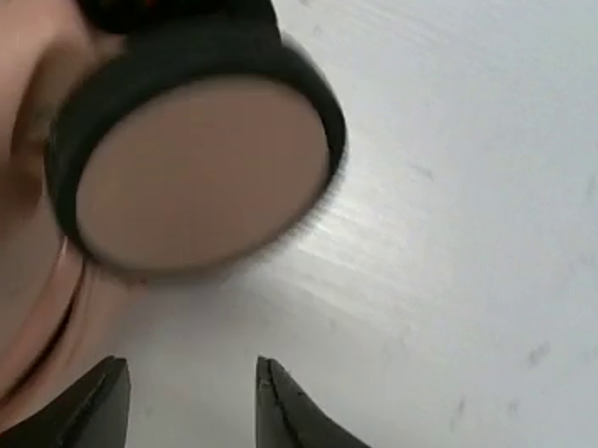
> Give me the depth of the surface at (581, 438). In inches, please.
It's roughly 11.7 inches from the lens.
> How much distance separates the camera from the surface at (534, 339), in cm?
The depth is 30.2 centimeters.
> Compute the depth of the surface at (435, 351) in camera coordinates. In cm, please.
I'd estimate 30.0 centimeters.
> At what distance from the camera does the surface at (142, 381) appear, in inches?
Looks like 11.5 inches.
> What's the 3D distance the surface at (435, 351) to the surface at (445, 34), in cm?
The distance is about 14.2 centimeters.
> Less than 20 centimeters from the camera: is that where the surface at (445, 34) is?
No
